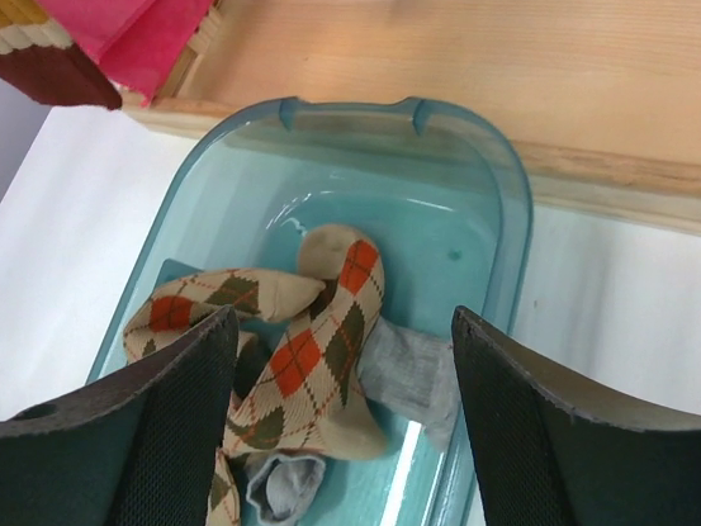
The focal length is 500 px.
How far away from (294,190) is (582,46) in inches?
9.28

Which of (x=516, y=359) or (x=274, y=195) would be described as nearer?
(x=516, y=359)

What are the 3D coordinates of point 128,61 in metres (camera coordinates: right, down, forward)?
(-0.198, -0.180, 0.434)

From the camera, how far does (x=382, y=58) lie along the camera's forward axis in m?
0.407

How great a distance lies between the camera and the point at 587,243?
0.296 meters

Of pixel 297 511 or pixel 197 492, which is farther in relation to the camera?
pixel 297 511

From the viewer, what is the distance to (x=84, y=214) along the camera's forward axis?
1.748ft

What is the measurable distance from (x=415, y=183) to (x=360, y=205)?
1.91 inches

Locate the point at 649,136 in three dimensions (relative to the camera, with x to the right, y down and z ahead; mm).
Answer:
(180, -76, 294)

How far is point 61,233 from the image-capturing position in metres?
0.539

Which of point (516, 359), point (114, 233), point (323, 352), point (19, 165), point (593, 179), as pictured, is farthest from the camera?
point (19, 165)

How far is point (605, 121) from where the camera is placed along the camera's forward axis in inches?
12.16

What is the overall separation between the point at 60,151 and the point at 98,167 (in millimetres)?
92

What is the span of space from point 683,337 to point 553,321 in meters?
0.065

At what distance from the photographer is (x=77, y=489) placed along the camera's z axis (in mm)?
62

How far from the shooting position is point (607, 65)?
1.048 ft

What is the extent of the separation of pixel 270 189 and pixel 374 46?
15.1cm

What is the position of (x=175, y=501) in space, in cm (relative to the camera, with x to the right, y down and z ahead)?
(-3.4, 4.6, 9.6)

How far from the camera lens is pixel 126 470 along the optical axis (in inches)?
2.96

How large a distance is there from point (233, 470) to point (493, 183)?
245 mm

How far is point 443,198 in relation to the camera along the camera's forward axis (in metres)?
0.343

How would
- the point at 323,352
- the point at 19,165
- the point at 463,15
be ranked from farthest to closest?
the point at 19,165 > the point at 463,15 > the point at 323,352
